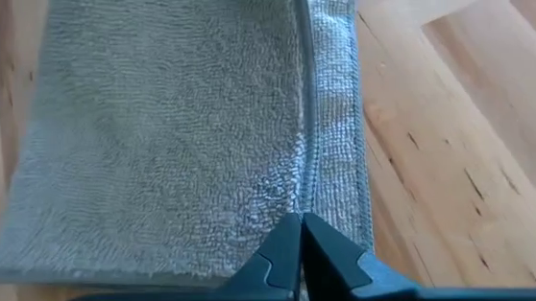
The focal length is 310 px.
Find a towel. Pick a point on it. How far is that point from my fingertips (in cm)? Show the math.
Where the fingertips would meet: pixel (302, 226), depth ≈ 10.9 cm
Towel: pixel (194, 139), depth ≈ 14.7 cm
Forward = object depth - fingertip depth = 14.7 - 10.9 = 3.8 cm
Right of the fingertips ≈ -4.7 cm
Down from the fingertips ≈ -3.5 cm
Total distance = √(forward² + right² + down²) = √(3.8² + (-4.7)² + (-3.5)²) = 7.0 cm
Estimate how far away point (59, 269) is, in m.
0.135
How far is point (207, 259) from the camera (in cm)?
12.9
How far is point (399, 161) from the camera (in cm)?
13.4
